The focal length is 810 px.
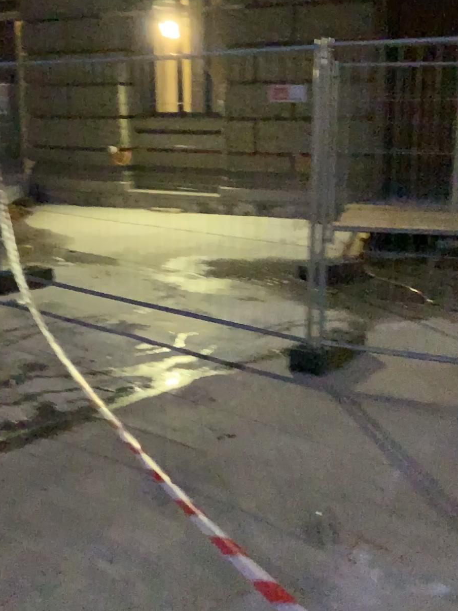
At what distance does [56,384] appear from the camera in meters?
4.68

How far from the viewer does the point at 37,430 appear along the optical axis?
4.02 meters

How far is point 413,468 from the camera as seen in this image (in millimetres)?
3611

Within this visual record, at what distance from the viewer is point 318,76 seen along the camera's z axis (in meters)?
4.60

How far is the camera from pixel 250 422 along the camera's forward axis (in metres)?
4.16

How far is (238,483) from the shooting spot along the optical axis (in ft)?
11.4

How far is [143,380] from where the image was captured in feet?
15.8

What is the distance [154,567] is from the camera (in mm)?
2830

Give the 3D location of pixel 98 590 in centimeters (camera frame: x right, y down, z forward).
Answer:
(-43, 92, 269)

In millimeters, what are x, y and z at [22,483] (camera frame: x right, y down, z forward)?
(-868, 746, 3452)

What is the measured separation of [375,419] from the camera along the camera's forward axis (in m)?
4.19

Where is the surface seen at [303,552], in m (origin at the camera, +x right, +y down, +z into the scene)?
(0.27, 0.88, 2.92)
